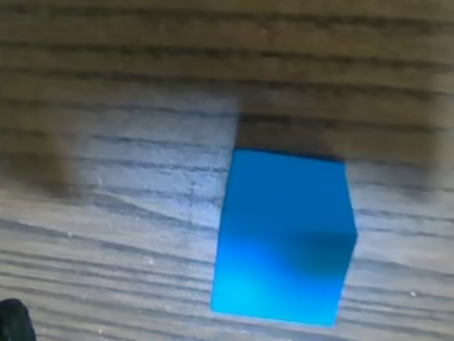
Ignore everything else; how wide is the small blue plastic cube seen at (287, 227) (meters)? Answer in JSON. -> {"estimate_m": 0.026}
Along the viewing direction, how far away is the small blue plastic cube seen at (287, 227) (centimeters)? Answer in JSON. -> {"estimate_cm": 9.2}
